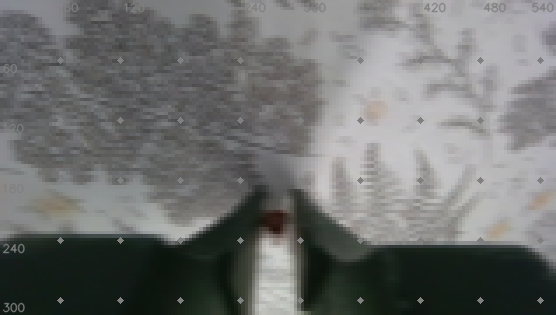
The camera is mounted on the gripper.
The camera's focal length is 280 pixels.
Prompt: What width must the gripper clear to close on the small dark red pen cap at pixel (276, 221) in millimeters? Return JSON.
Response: {"value_mm": 13}

